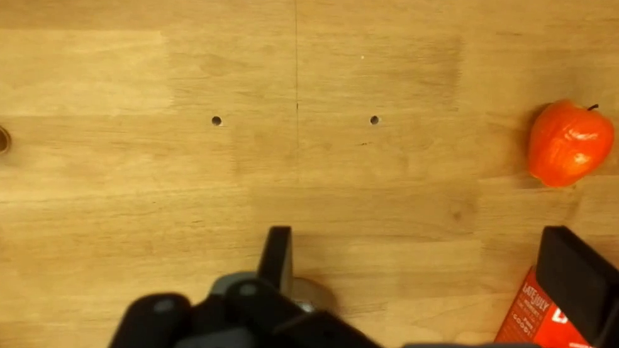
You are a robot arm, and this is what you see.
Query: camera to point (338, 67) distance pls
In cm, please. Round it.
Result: Roughly 46 cm
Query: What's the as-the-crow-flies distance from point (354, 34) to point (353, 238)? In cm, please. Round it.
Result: Roughly 22 cm
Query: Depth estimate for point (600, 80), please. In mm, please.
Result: Roughly 477 mm
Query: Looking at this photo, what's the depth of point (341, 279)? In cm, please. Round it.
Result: Roughly 53 cm
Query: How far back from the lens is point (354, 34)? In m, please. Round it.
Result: Roughly 0.45 m
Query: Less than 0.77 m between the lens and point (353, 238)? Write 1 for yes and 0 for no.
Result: 1
